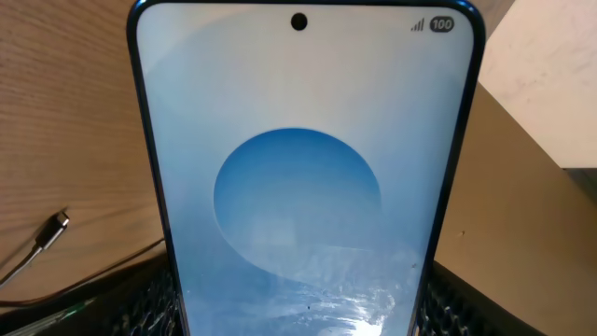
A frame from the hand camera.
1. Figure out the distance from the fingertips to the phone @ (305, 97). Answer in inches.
About 2.2 inches straight-line.
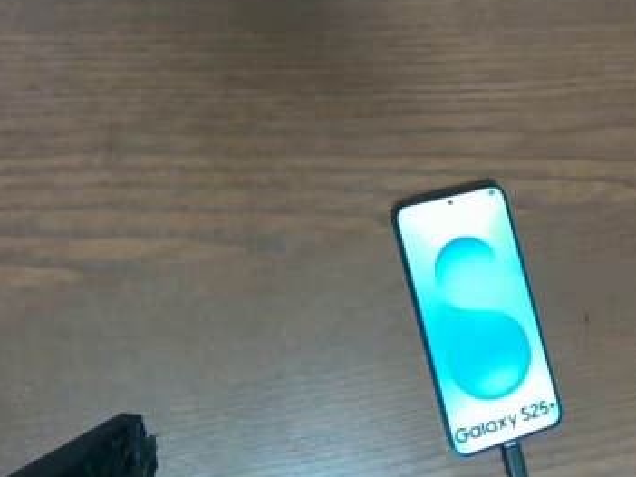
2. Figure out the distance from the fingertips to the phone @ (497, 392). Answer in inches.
About 11.1 inches straight-line.
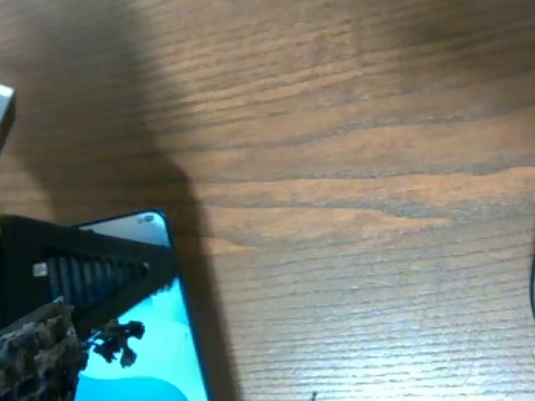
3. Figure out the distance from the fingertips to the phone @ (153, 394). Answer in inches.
About 7.7 inches straight-line.
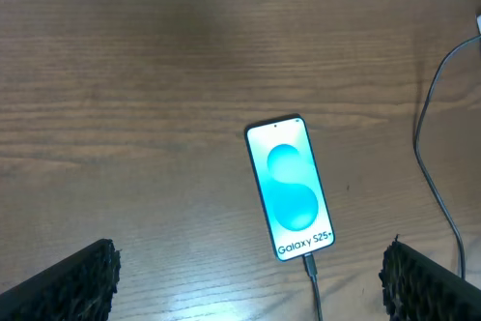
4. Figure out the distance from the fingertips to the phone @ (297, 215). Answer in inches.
About 11.0 inches straight-line.
